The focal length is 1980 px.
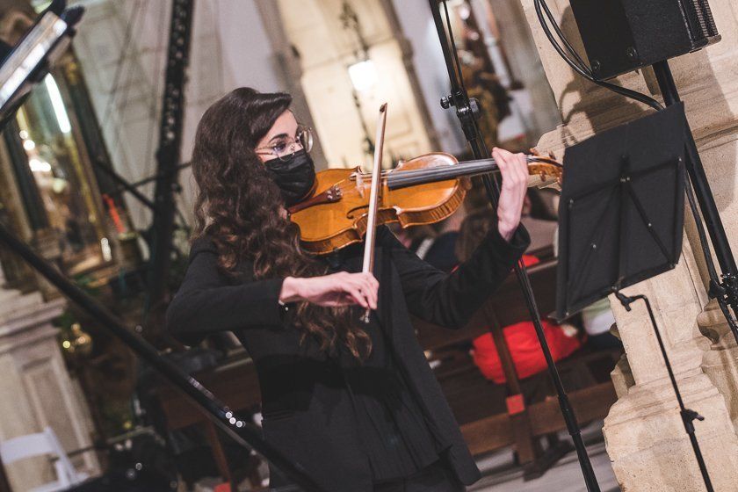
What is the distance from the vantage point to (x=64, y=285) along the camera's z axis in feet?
18.1

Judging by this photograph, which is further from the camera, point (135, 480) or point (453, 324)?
point (135, 480)

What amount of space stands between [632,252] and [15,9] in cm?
1855

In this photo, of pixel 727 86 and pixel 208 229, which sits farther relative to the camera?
pixel 727 86

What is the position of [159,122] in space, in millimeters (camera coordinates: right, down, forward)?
(-2440, -1438, 23000)

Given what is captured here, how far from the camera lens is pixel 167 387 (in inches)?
472

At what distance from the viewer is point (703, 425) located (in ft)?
21.0

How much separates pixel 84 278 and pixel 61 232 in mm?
629

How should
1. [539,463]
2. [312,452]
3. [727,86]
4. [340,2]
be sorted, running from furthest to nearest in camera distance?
[340,2] > [539,463] > [727,86] > [312,452]

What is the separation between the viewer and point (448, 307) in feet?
14.9

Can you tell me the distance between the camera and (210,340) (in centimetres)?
1317

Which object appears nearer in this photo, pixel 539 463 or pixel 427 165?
pixel 427 165

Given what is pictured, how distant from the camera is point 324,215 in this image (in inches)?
186

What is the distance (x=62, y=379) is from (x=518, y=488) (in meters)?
10.4

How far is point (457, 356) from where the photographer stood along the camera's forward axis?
12.8 metres

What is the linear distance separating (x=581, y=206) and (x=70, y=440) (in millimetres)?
15316

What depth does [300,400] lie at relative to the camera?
439 centimetres

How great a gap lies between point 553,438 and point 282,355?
6440 mm

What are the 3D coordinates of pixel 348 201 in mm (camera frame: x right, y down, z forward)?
(-50, -107, 4777)

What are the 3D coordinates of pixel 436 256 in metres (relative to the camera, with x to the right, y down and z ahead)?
(0.42, 0.07, 12.37)

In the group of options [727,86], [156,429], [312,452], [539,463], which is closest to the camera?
[312,452]

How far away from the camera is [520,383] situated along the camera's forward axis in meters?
10.6

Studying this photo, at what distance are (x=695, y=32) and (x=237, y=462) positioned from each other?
6.51 meters
